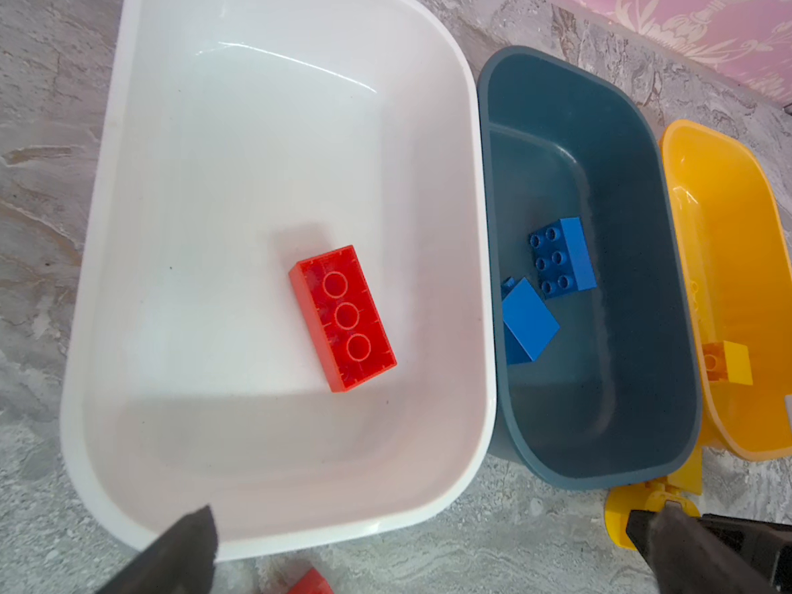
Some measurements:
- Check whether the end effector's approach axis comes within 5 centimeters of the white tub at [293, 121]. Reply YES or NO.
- NO
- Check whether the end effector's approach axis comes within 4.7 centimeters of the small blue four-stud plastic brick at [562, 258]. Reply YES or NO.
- NO
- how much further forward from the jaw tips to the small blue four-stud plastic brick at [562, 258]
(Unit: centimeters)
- 21.7 centimeters
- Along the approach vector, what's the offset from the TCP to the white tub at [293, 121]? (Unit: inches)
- 8.2 inches
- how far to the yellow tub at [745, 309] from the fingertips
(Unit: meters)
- 0.435 meters
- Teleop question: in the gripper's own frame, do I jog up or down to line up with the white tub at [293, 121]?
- up
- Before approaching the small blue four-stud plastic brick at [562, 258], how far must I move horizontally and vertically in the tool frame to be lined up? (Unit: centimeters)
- right by 9.1 centimeters, down by 4.1 centimeters
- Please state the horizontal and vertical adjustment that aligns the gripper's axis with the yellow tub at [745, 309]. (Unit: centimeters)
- right by 29.3 centimeters, down by 12.6 centimeters
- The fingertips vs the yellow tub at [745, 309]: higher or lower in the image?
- lower
